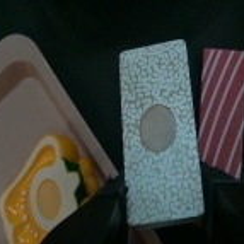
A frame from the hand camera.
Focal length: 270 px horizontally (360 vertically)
(1) From where the camera sits, does the flat speckled white rice block at pixel <161, 132> lie nearer than the spot at pixel <227, 11>? Reply YES or NO.
Solution: YES
(2) what depth is the red-and-white striped salmon slice at pixel <224, 103> at
Reply in plain English.
Solution: Relative to the camera, the red-and-white striped salmon slice at pixel <224, 103> sits at a depth of 14.3cm.
(3) For my depth test, please say which of the pink plate at pixel <4, 110> and the spot at pixel <205, 118> is the farther object. Reply in plain English.
Solution: Ranking the pink plate at pixel <4, 110> and the spot at pixel <205, 118> by depth, the farther comes out as the pink plate at pixel <4, 110>.
(4) Answer this for the image: the spot at pixel <186, 11> closer to the camera than the spot at pixel <231, 200>? Reply YES or NO.
Solution: NO
(5) The spot at pixel <40, 115> and the spot at pixel <227, 128>: which of them is farther from the lens? Reply in plain English.
Solution: Between the spot at pixel <40, 115> and the spot at pixel <227, 128>, the more distant from the lens is the spot at pixel <40, 115>.
(6) Looking at this photo, what's the depth of the spot at pixel <28, 215>? Reply in plain English.
Solution: In camera coordinates, the spot at pixel <28, 215> has a depth of 15.4cm.
